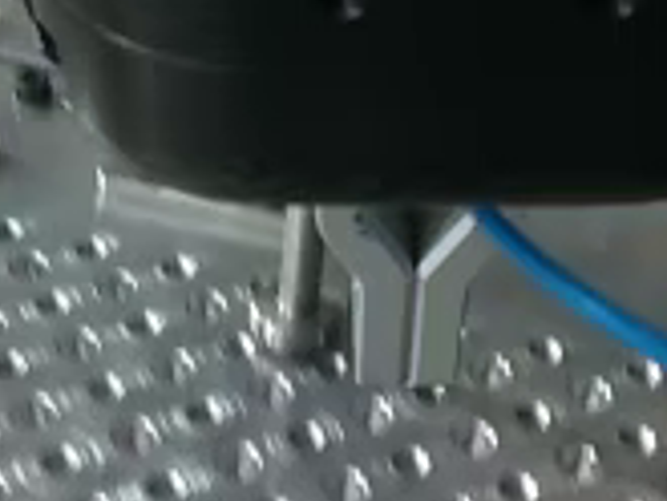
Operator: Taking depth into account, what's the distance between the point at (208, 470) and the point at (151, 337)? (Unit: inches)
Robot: approx 1.5 in
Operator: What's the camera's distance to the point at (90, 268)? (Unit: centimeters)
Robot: I'd estimate 26.4 cm.
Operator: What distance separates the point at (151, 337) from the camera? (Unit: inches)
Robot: Estimated at 9.8 in.
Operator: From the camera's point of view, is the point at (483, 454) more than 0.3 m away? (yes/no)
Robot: No
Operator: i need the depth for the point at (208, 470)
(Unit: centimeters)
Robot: Roughly 22.2 cm.
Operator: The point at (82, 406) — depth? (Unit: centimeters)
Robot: Close to 23.2 cm.
